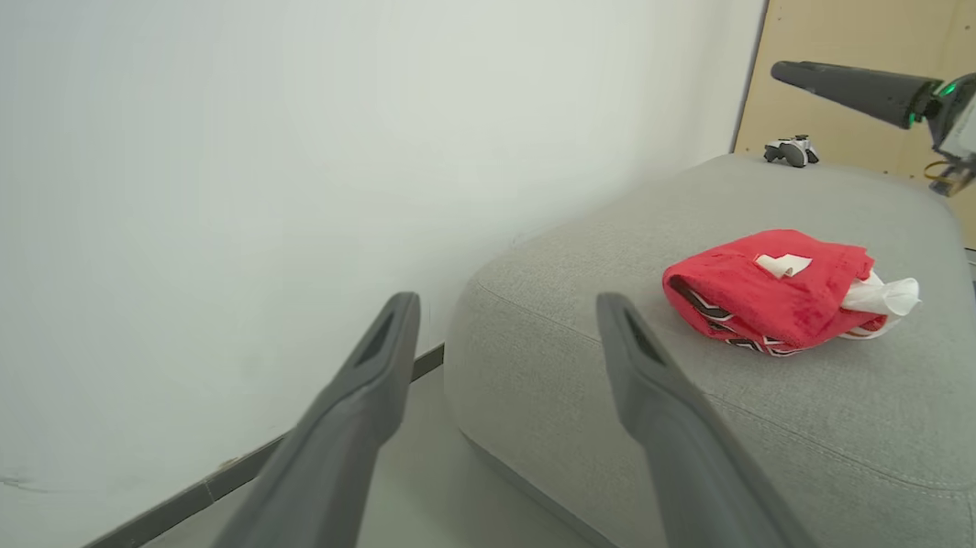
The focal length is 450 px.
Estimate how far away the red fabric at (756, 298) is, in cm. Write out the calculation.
True size: about 17.2 cm
Edges: (685, 319), (872, 265)
Size in the image = sqrt((872 - 685)^2 + (319 - 265)^2) = 195 px
Distance = focal length * true size / size in the image = 450 * 17.2 / 195 = 39.7 cm
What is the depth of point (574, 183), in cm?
111.4
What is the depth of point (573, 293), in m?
0.513
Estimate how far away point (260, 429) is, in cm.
68.5
